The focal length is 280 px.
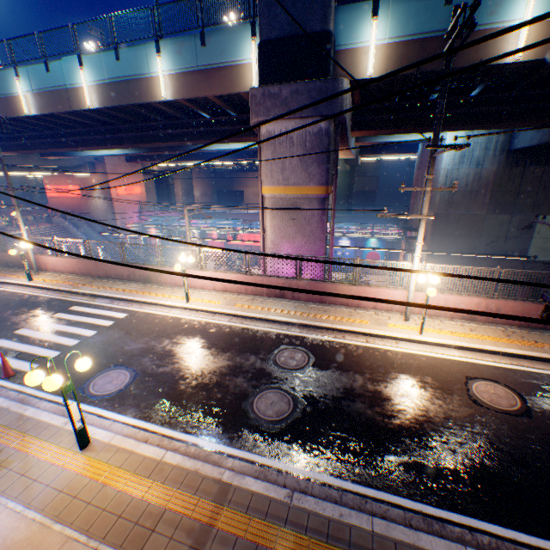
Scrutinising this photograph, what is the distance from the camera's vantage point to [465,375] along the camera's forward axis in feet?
27.3

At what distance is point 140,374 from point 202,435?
3.28 meters

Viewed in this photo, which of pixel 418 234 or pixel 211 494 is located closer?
pixel 211 494

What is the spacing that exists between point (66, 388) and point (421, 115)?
57.0 feet

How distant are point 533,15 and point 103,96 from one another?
1921 centimetres

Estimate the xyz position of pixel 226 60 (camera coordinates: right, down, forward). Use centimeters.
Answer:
(-224, -991, 1271)

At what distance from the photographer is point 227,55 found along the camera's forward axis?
41.4ft

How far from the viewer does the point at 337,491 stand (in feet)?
17.2

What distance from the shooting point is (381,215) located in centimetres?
996

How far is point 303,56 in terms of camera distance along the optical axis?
36.6ft

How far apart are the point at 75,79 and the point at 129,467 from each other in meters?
19.5

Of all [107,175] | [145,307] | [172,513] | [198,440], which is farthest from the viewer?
[107,175]

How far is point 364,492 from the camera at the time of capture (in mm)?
5234

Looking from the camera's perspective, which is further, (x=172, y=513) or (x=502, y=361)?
(x=502, y=361)

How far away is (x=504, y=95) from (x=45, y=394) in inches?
829

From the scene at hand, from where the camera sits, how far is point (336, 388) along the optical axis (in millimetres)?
7832

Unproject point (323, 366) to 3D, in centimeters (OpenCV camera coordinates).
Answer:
(155, 292, 877)

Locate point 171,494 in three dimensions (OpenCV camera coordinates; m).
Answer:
(-1.90, 4.02, 5.04)

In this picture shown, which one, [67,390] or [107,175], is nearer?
[67,390]

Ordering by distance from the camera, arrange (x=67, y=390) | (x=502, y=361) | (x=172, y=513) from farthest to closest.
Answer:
(x=502, y=361), (x=67, y=390), (x=172, y=513)

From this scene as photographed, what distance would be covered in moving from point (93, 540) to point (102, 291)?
1214 cm

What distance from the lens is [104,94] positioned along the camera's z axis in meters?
15.1

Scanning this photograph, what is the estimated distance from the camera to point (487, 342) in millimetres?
9562
